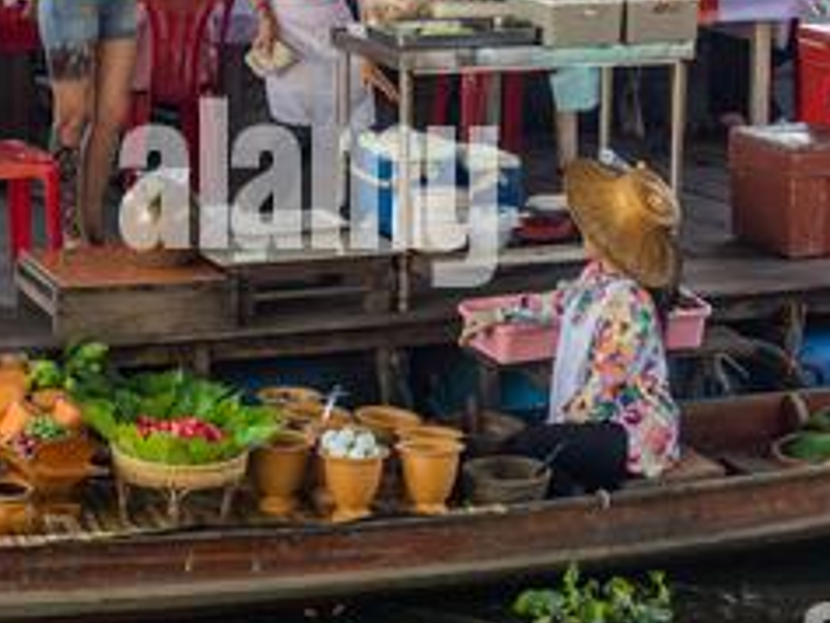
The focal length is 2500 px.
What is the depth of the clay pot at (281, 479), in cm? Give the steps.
Edges: (286, 428), (272, 519)
True size ~ 29.0 cm
Size in pixels = sqrt((286 - 272)**2 + (519 - 428)**2) = 92 px
Distance = focal length * true size / size in pixels = 2500 * 29.0 / 92 = 788.0 cm
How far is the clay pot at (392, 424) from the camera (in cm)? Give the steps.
Edges: (354, 410), (423, 424)
True size ~ 23.6 cm
Size in pixels = sqrt((423 - 354)**2 + (424 - 410)**2) = 70 px
Distance = focal length * true size / size in pixels = 2500 * 23.6 / 70 = 842.9 cm
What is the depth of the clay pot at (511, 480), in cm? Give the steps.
Edges: (461, 481), (549, 477)
True size ~ 28.8 cm
Size in pixels = sqrt((549 - 461)**2 + (481 - 477)**2) = 88 px
Distance = focal length * true size / size in pixels = 2500 * 28.8 / 88 = 818.2 cm
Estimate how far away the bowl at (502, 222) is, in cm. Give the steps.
Edges: (467, 223), (520, 223)
True size ~ 19.7 cm
Size in pixels = 520 - 467 = 53 px
Distance = focal length * true size / size in pixels = 2500 * 19.7 / 53 = 929.2 cm
